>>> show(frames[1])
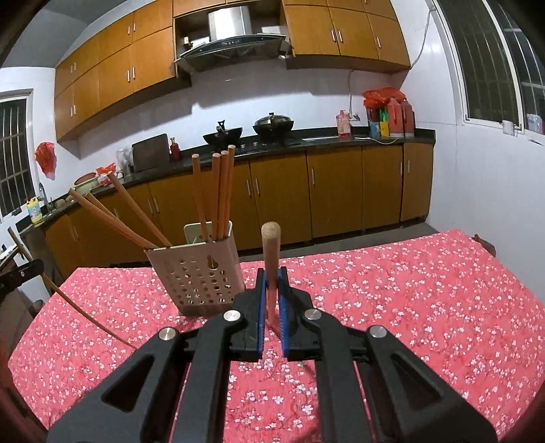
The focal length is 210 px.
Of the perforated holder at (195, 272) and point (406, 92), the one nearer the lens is the perforated holder at (195, 272).
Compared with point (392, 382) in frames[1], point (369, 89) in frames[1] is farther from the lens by 158.1 cm.
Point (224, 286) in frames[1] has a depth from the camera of 30.0 cm.
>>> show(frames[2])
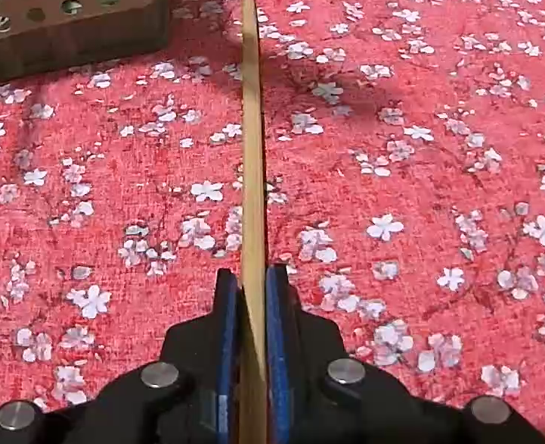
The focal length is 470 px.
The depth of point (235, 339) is 9.9 cm.
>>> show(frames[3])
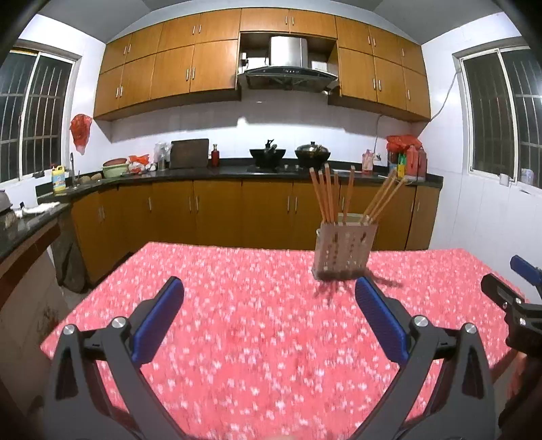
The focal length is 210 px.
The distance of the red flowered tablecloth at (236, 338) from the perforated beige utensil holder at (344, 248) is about 29.3 cm.
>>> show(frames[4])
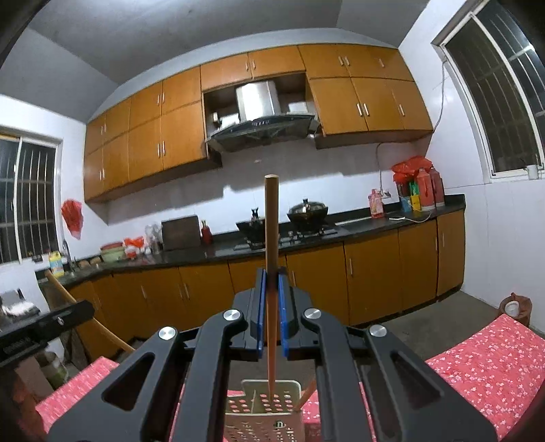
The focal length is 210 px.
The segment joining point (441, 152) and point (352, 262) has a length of 135.0 cm.
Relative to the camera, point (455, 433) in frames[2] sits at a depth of 7.2 cm.
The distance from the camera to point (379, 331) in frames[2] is 12.5 cm.
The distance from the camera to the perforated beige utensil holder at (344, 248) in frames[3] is 44.1 cm.
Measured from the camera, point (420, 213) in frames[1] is 156.2 cm away.
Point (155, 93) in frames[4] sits 151.7 cm from the camera.
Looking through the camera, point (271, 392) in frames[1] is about 19.1 cm away.
